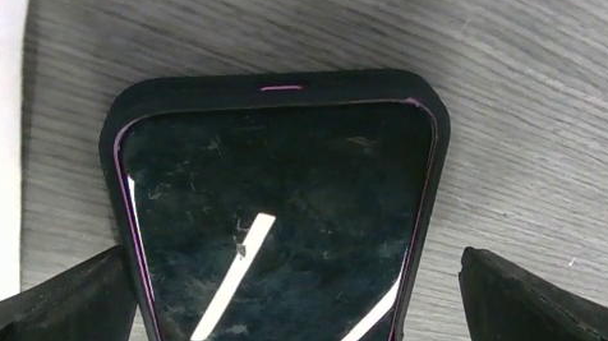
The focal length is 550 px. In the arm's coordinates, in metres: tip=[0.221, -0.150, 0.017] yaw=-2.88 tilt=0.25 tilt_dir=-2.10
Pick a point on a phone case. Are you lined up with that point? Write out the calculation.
Phone case: at (193, 93)
Spot straight below the gripper: (296, 258)
Offset right in the image ~ -0.020 m
Offset up in the image ~ 0.052 m
Image right, in the arm's axes = (cos(yaw), sin(yaw)) = (cos(-2.88), sin(-2.88)) = (-0.966, -0.259)
Image up, in the arm's axes = (-sin(yaw), cos(yaw)) = (0.259, -0.966)
Move = offset right * image right + offset up * image up = -0.020 * (-0.966, -0.259) + 0.052 * (0.259, -0.966) = (0.033, -0.045) m
New position = tip + move = (0.221, -0.150) + (0.033, -0.045) = (0.254, -0.195) m
Length of the move = sqrt(0.033**2 + (-0.045)**2) = 0.056 m
Lined up (within 0.02 m)? 0.056 >= 0.02, so no
